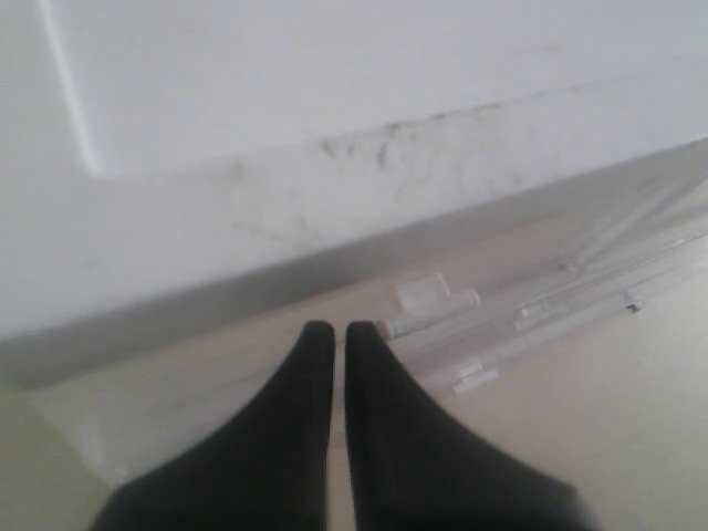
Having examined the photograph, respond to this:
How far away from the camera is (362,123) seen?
0.256ft

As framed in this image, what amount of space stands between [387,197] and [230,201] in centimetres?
2.0

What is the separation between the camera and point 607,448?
0.29 meters

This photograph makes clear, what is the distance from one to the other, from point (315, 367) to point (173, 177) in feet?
0.14

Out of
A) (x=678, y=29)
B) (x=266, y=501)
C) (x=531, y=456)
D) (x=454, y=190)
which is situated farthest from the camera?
(x=531, y=456)

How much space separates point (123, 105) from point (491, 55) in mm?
60

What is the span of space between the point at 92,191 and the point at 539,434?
278 millimetres

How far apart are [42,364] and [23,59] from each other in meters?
0.04

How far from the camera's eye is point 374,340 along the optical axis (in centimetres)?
10.5

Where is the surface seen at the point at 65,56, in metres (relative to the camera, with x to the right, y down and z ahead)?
(-0.038, -0.024, 0.073)

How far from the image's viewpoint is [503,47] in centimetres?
9.6

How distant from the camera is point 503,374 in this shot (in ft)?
0.97

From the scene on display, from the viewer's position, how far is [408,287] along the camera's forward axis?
4.56 inches

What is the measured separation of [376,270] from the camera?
78 millimetres

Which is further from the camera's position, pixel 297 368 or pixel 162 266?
pixel 297 368

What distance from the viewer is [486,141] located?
8.0 cm

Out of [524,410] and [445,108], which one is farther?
[524,410]

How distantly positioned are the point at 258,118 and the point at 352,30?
0.03m

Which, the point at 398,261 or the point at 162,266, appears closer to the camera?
the point at 162,266

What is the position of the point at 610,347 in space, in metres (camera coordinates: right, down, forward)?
(0.151, 0.063, 0.321)

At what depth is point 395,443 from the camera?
0.227 ft

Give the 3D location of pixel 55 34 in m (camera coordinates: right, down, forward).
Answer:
(-0.040, -0.028, 0.074)

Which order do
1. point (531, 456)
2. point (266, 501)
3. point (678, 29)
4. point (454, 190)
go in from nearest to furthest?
point (266, 501) < point (454, 190) < point (678, 29) < point (531, 456)
